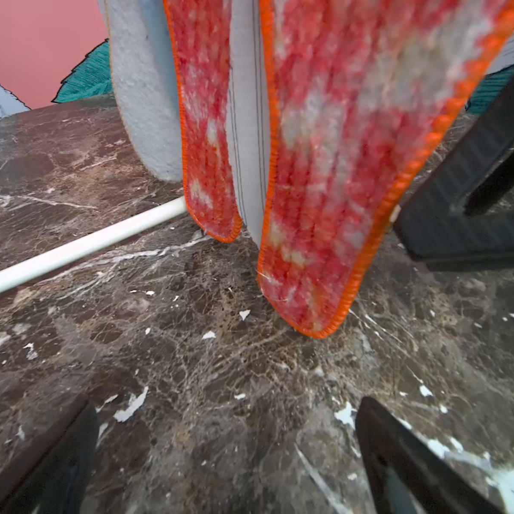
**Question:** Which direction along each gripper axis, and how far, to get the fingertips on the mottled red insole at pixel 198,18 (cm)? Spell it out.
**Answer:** left: one centimetre; up: twelve centimetres; forward: eleven centimetres

